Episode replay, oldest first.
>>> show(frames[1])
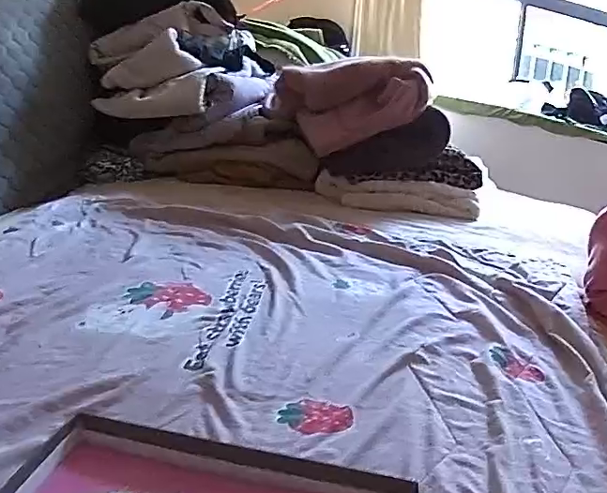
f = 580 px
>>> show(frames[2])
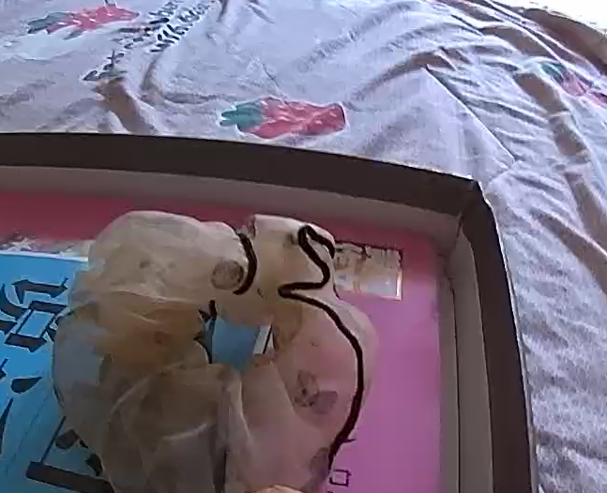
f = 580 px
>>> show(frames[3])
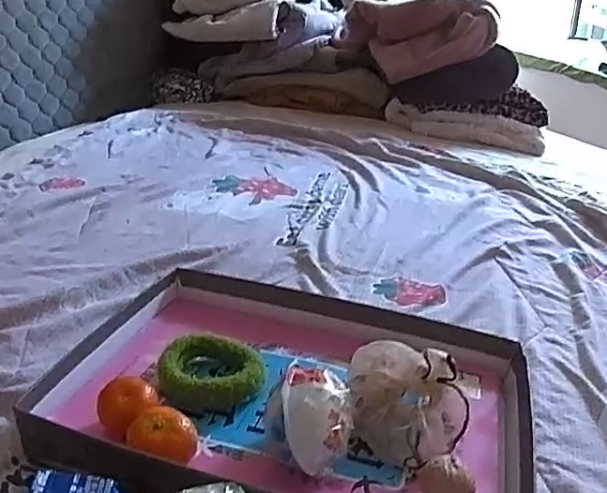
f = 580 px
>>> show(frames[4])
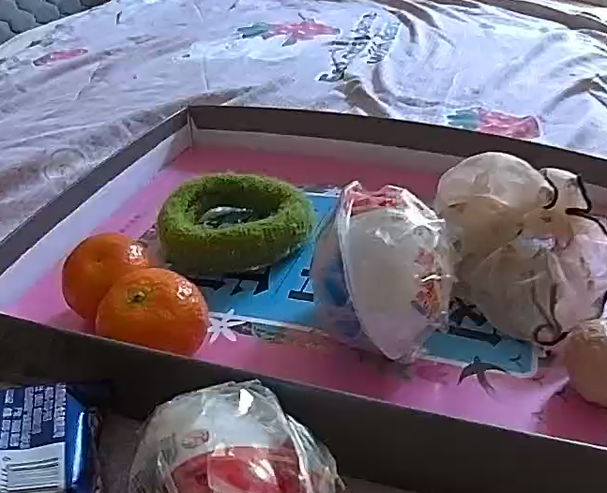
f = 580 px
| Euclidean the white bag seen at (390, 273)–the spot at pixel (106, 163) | 19.3 centimeters. |
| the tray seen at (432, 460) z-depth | 15.3 centimeters. |
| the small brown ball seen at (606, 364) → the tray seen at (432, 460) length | 7.1 centimeters. |
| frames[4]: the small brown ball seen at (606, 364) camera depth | 17.0 centimeters. |
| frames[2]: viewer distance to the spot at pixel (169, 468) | 12.5 centimeters. |
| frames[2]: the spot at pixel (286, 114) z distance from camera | 34.4 centimeters. |
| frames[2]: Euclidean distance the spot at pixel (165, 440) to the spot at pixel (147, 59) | 34.6 centimeters. |
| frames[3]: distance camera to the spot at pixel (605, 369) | 45.8 centimeters. |
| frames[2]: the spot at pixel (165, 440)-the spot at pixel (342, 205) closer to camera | The spot at pixel (165, 440). |
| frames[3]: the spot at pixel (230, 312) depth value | 48.6 centimeters. |
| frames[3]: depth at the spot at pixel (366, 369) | 35.7 centimeters. |
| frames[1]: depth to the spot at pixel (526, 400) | 58.1 centimeters. |
